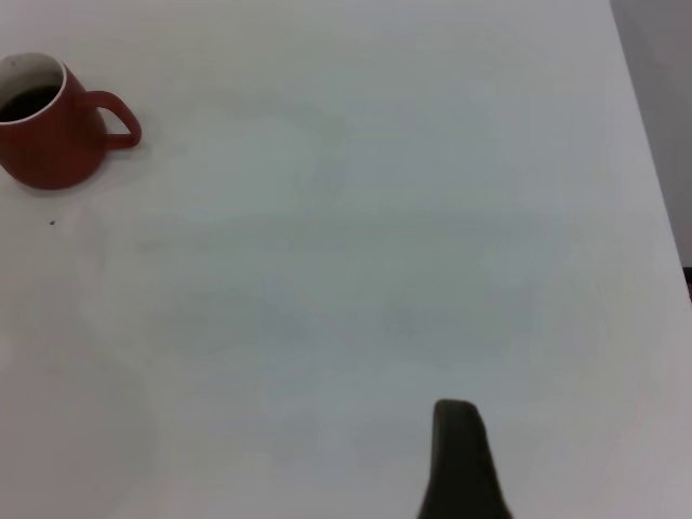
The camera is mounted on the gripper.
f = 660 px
From the camera, how far is point 406,482? Measure in centimetres. Roughly is fine. Answer in JSON. -> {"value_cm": 46}
From the camera, how far is point 104,389? Measure in centimetres. Roughly is fine. Answer in JSON. -> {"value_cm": 50}
From the camera, how far is point 444,144? Measure in centimetres. Roughly is fine. Answer in JSON. -> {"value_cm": 61}
From the camera, how far is point 245,81? Measure in centimetres. Roughly is fine. Answer in JSON. -> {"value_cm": 65}
